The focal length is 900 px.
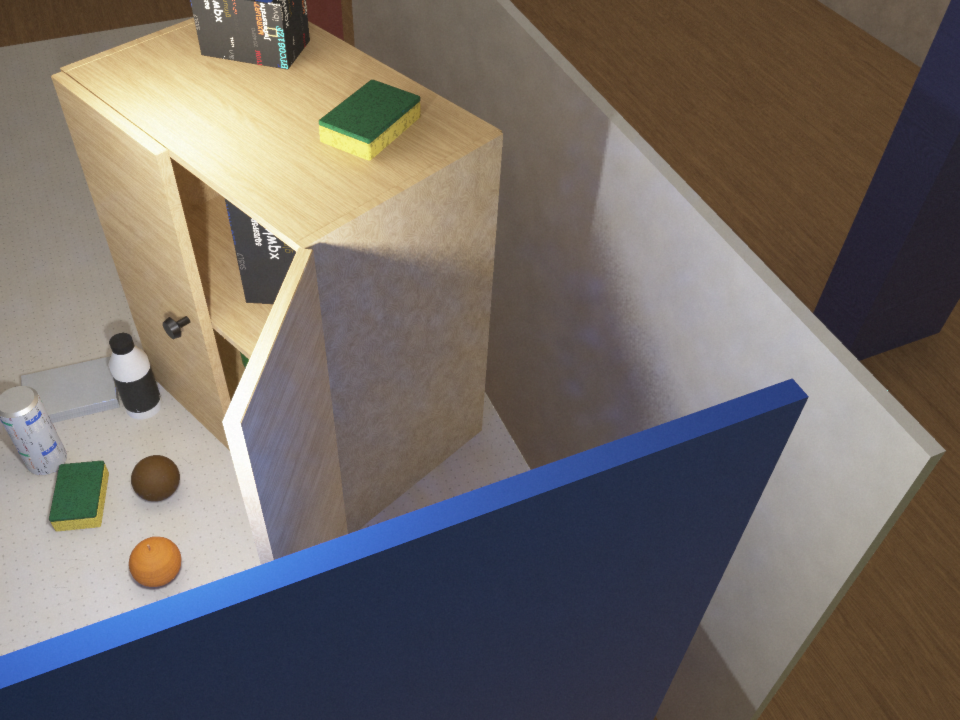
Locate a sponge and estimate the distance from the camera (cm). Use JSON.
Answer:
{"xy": [369, 119], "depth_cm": 91.4}

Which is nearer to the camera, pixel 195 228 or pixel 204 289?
pixel 204 289

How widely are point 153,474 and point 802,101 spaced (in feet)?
9.342

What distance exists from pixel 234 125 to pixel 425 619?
55.8cm

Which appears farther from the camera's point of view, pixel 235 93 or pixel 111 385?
pixel 111 385

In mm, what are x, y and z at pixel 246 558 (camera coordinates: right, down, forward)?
(-302, 257, 1168)

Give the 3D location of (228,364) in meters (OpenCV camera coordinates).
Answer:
(-0.384, 0.007, 1.379)

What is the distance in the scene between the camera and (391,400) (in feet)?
3.553

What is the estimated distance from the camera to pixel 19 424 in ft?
3.789

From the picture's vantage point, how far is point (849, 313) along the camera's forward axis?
90.31 inches

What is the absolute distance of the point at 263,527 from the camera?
78.7cm

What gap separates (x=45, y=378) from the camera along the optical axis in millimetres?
1331

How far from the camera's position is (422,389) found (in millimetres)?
1125

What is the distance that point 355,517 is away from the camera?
3.866 ft

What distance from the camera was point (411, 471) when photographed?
122.7 cm

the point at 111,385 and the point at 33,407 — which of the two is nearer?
the point at 33,407

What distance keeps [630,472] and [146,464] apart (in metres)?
0.771

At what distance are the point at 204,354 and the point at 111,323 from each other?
1.305 ft
